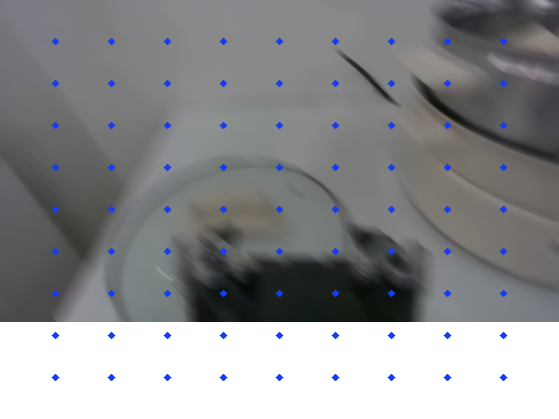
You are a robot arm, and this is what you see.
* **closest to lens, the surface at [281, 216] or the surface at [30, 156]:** the surface at [281, 216]
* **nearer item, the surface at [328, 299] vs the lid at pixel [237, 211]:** the surface at [328, 299]
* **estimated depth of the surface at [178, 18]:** 50.9 centimetres
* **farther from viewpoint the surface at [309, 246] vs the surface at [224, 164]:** the surface at [224, 164]
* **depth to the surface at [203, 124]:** 56.9 centimetres
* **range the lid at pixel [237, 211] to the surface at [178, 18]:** 38.4 centimetres
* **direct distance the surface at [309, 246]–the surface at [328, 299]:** 22.1 centimetres
